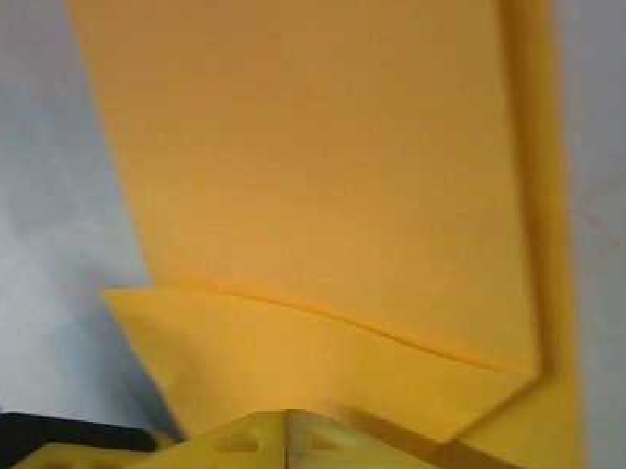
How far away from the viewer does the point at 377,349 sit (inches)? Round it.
Its depth is about 4 in.
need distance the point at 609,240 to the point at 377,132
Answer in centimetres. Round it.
3 cm or so.
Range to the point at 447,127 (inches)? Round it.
About 3 in from the camera.
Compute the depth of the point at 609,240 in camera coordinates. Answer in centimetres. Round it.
I'd say 6 cm.
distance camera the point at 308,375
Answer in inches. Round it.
The camera is 4 in from the point at 308,375.
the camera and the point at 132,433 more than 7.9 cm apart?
Yes
